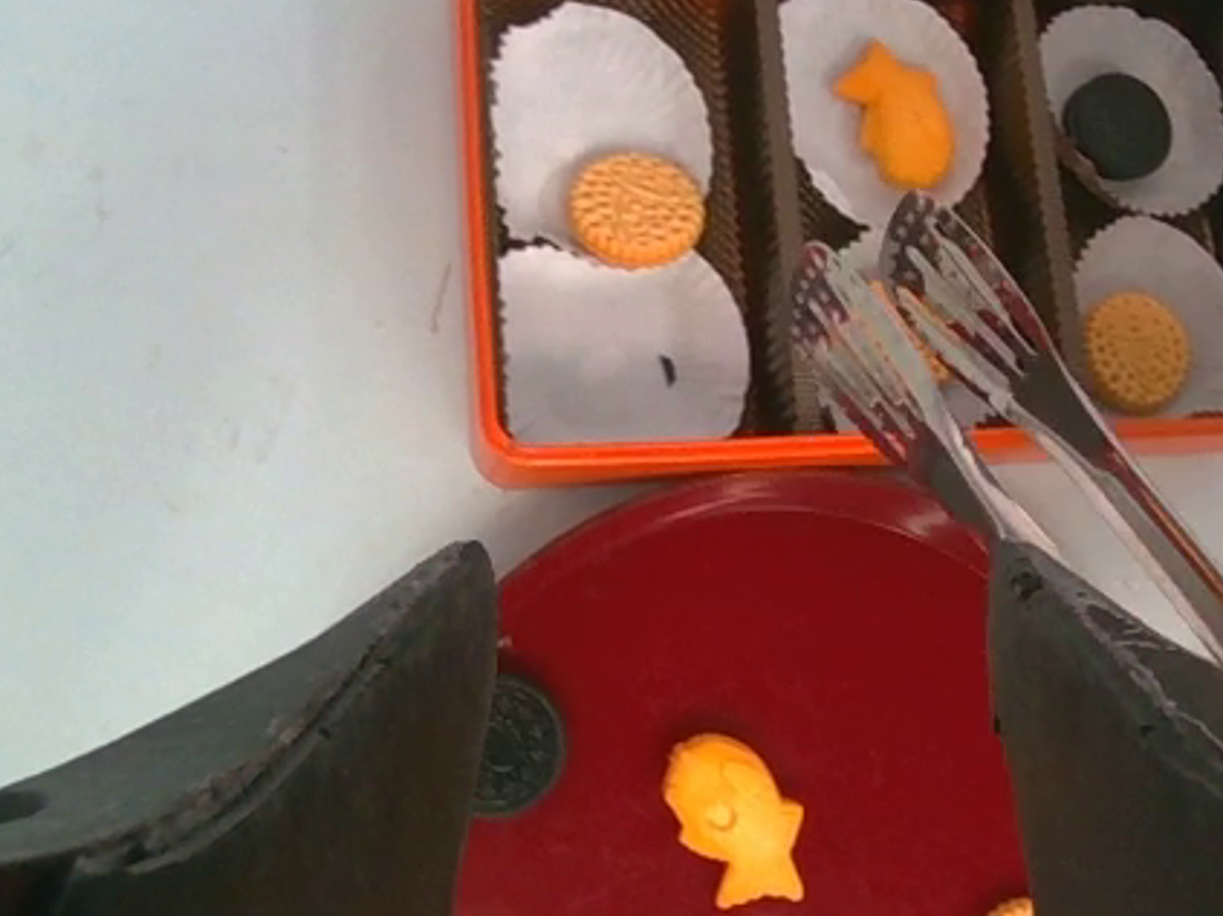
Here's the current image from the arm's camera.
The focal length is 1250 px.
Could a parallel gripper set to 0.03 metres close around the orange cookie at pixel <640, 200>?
no
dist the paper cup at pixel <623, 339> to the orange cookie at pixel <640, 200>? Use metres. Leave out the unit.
0.050
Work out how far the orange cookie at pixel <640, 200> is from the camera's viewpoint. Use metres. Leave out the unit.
0.442
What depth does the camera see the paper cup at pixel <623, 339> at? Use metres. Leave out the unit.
0.440
